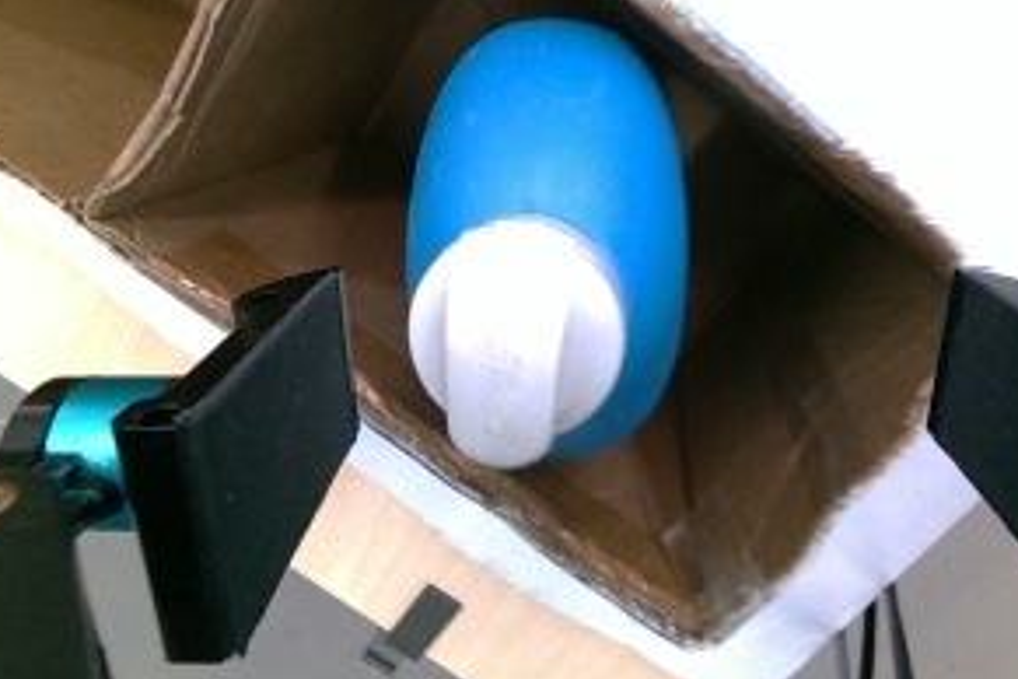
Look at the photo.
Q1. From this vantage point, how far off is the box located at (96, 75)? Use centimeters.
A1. 19.2 centimeters

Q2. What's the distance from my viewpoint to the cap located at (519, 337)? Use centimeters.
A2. 10.5 centimeters

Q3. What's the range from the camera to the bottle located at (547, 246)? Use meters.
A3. 0.108 meters

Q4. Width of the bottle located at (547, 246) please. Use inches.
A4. 2.0 inches

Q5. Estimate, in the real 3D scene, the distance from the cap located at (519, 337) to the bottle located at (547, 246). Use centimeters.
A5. 1.4 centimeters

